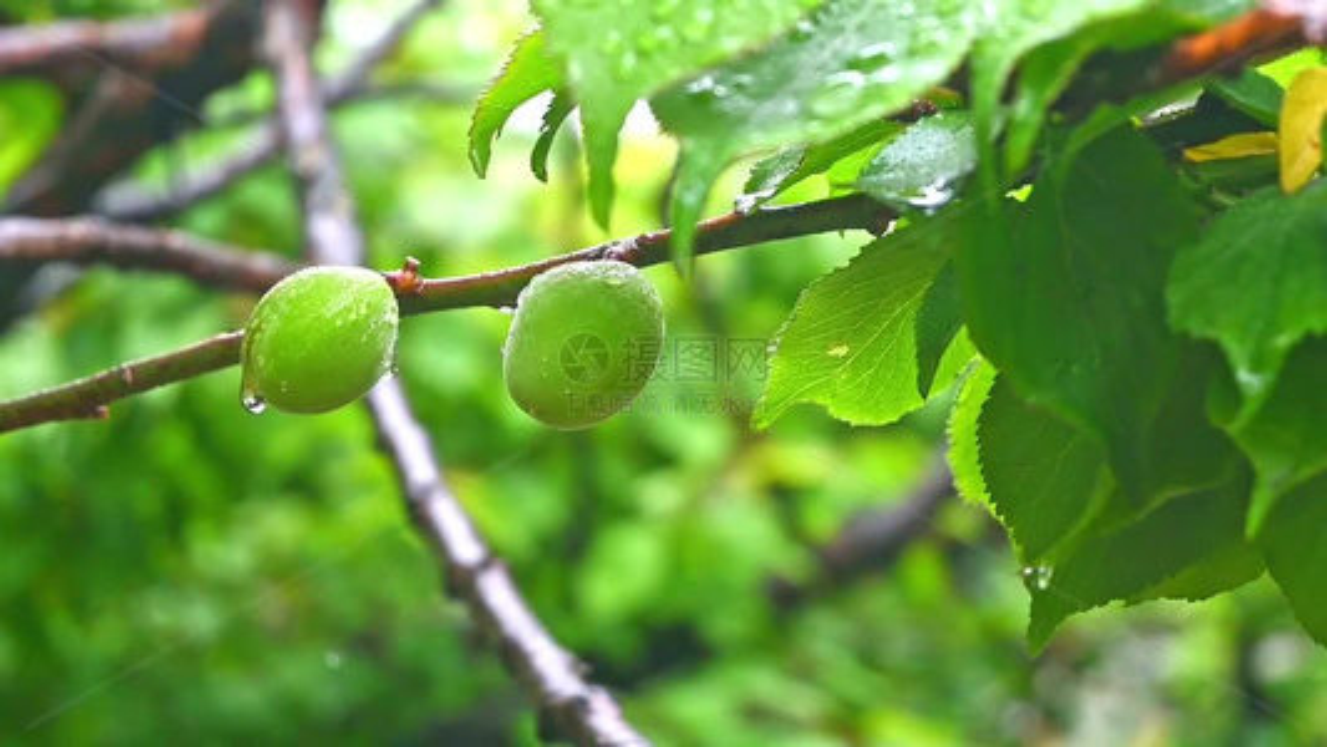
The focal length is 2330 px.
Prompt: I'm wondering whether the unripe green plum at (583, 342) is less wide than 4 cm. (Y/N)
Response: Y.

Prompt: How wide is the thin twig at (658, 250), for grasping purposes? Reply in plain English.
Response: Something like 0.5 cm.

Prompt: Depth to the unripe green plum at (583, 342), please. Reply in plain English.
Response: 42.4 cm.

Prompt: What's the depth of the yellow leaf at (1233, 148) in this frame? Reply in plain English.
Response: Depth: 40.7 cm.

